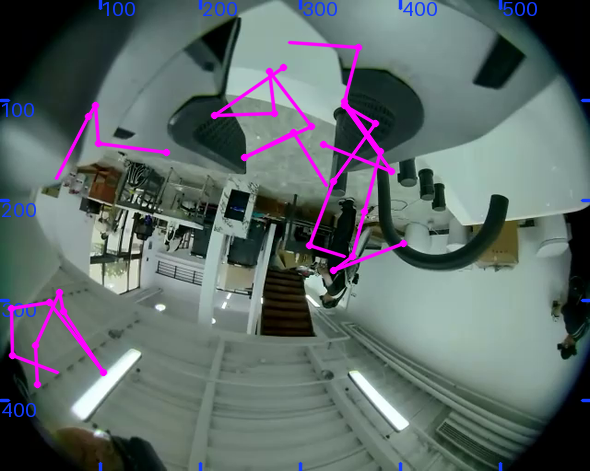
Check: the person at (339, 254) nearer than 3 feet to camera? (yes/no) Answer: No
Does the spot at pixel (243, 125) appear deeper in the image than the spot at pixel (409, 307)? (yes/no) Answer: No
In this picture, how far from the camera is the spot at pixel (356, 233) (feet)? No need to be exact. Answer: Around 9 feet
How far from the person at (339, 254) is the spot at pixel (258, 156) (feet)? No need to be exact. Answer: Around 5 feet
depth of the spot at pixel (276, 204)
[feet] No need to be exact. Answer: Around 8 feet
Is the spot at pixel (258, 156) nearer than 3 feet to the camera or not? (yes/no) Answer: No
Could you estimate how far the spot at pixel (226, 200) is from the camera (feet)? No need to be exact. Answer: Around 6 feet
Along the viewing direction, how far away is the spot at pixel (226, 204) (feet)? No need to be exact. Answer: Around 6 feet
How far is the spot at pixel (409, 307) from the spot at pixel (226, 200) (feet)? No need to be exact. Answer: Around 12 feet
